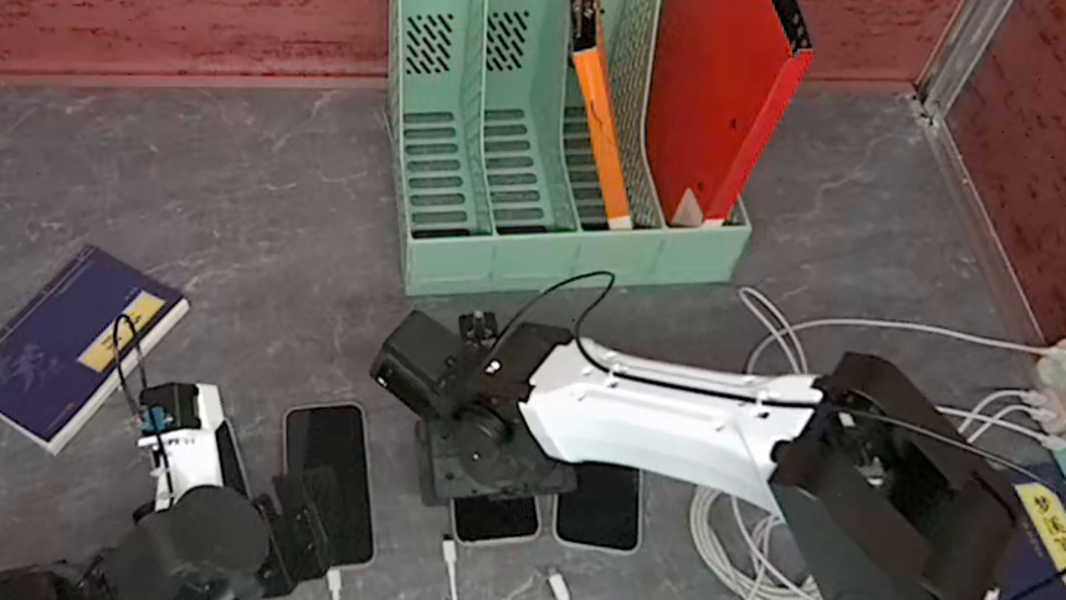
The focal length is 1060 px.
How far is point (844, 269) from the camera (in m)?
1.079
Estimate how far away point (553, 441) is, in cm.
64.6
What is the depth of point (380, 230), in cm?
111.2
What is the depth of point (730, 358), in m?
1.016
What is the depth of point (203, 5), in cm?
118.6
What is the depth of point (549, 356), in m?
0.666
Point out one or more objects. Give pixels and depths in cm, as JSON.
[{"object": "bundle of white cables", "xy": [1013, 430], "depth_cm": 92.4}, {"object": "red folder", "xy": [718, 46], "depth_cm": 99.7}, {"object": "green file organizer", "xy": [497, 171], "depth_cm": 115.4}]
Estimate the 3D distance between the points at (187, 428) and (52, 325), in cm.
40.1
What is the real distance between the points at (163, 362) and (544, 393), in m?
0.476
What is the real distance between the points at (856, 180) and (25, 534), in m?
0.905
